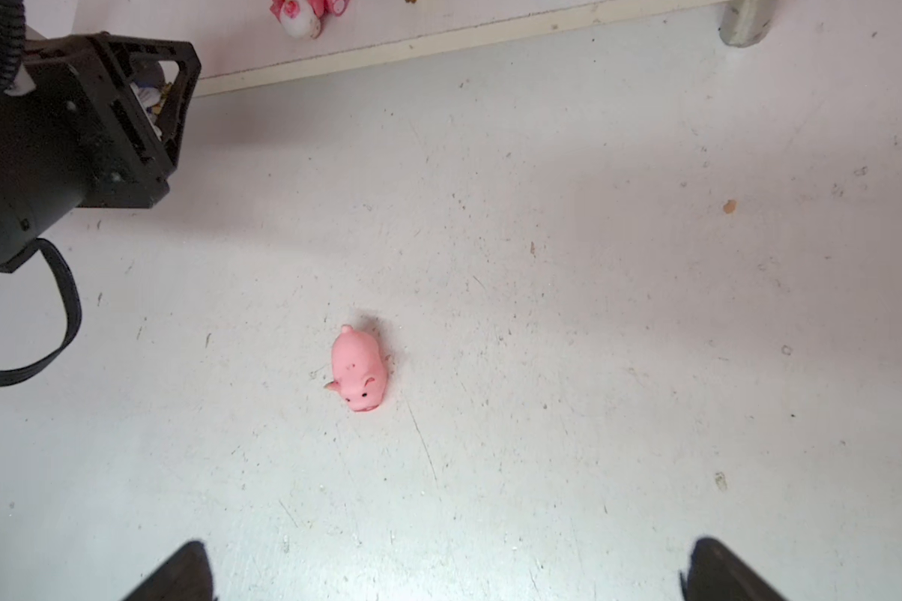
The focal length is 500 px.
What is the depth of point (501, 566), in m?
0.283
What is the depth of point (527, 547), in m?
0.281
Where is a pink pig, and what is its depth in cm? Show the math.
Position in the image: (358, 368)
Endpoints: (331, 365), (386, 373)
Span in pixels = √((386 - 331)² + (373 - 365)²) = 56 px
True span ≈ 3.4 cm
Depth = focal length × true span / span in pixels = 500 × 3.4 / 56 = 30.4 cm
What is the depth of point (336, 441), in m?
0.330
